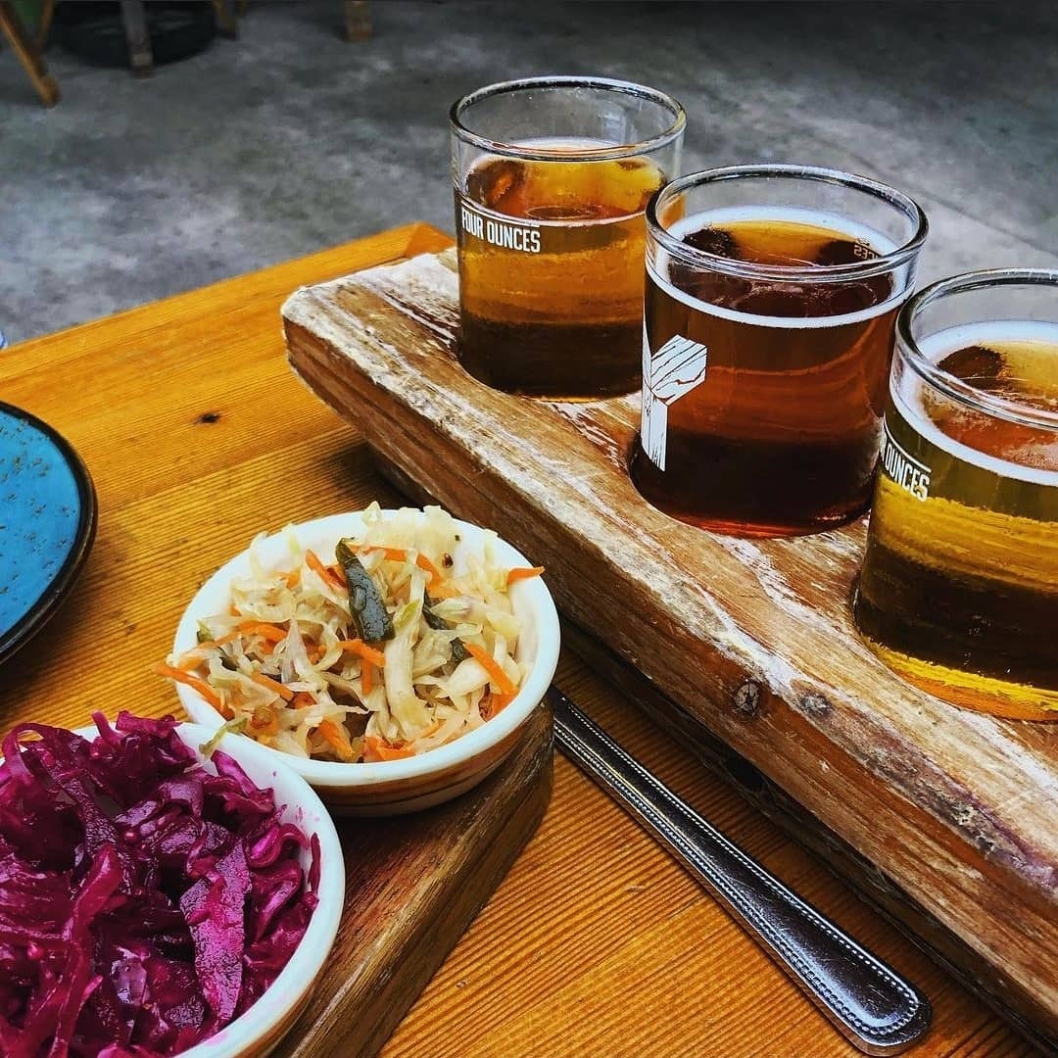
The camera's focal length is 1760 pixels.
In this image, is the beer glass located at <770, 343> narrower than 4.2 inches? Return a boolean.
True

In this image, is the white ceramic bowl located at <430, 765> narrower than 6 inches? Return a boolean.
True

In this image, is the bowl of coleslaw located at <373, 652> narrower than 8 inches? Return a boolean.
True

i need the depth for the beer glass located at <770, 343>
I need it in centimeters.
Roughly 38.8 centimeters

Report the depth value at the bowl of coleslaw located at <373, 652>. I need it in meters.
Roughly 0.384 meters

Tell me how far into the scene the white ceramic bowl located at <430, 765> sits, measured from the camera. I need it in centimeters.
Roughly 35.9 centimeters

